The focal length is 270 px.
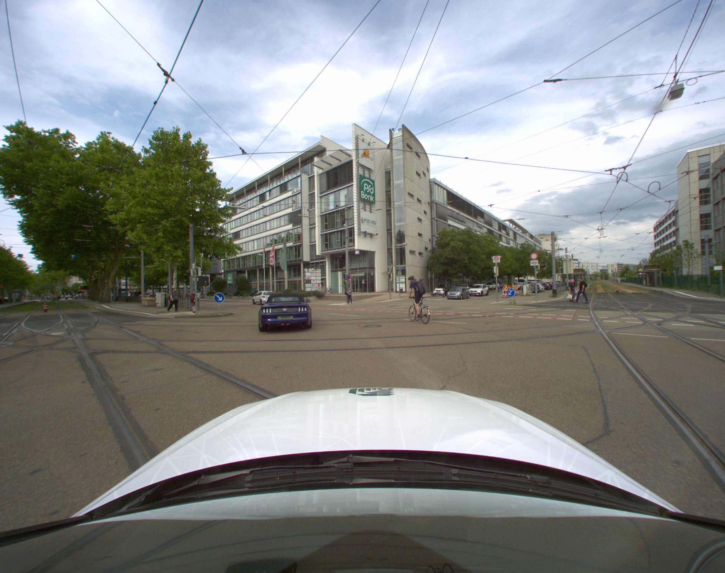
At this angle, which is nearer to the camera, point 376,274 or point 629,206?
point 629,206

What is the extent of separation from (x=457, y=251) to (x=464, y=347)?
115ft

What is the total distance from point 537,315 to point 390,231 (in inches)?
1333

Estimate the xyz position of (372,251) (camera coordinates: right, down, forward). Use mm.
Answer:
(689, -5135, 41836)

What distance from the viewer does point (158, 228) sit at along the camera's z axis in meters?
20.5

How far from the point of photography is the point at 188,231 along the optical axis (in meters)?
21.1

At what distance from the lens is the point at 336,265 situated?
47401 mm

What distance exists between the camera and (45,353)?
280 inches

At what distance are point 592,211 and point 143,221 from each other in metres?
29.9

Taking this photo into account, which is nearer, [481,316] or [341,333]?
[341,333]

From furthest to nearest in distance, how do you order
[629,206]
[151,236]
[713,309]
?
1. [151,236]
2. [629,206]
3. [713,309]

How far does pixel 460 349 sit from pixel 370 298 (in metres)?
28.0

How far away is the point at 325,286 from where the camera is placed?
4806cm

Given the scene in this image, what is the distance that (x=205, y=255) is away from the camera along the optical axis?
2555 cm

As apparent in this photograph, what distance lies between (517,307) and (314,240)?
129 ft

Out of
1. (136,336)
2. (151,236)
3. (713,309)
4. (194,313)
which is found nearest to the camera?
(136,336)

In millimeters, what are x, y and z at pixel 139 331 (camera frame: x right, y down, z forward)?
(-9336, 1864, 11110)

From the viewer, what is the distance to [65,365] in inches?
231

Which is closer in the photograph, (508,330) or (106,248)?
(508,330)

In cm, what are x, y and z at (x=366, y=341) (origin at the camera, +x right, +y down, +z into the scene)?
(-4, 155, 750)

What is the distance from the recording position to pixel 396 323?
1103cm

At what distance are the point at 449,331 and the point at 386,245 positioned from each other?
36.7 m

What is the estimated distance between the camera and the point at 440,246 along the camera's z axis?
44.3 metres
